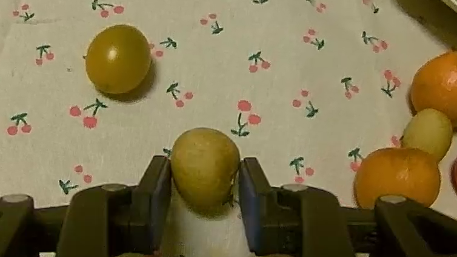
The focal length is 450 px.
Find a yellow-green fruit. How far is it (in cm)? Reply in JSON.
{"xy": [205, 170], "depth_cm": 14.1}
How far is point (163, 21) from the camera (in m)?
0.23
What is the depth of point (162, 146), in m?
0.19
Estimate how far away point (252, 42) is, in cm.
22.7
